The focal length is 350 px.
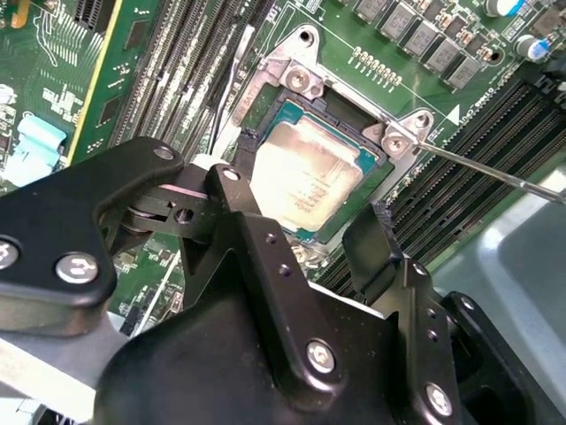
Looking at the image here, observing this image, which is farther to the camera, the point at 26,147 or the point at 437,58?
the point at 26,147

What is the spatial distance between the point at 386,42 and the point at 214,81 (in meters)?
0.065

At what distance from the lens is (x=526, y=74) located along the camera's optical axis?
12.8cm

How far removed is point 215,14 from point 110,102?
0.048 m

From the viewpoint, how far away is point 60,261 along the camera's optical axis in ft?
0.192

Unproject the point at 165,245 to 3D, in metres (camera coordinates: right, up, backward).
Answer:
(-0.060, -0.018, -0.182)

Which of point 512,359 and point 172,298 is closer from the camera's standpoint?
point 512,359

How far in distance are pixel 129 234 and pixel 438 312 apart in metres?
0.089

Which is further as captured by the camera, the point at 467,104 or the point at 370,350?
the point at 467,104

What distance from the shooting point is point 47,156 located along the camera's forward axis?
0.502 ft

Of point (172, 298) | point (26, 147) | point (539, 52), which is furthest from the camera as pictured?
point (172, 298)

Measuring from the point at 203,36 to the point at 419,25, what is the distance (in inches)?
2.97

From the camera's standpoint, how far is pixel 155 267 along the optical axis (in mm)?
192

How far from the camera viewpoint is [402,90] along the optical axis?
134mm

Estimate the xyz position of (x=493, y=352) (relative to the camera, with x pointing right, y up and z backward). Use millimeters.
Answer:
(58, -39, -96)

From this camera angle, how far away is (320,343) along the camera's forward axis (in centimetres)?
6.3

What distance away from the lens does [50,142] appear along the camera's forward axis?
0.147 m

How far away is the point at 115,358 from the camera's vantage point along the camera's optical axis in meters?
0.057

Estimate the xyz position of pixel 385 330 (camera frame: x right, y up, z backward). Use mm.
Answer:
(25, -29, -86)

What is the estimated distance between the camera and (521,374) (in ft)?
0.302

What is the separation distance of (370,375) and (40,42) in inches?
6.20

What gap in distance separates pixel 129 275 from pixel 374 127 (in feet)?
0.496

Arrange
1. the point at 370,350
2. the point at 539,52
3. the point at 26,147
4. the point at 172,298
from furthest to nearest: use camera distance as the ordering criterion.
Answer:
the point at 172,298, the point at 26,147, the point at 539,52, the point at 370,350
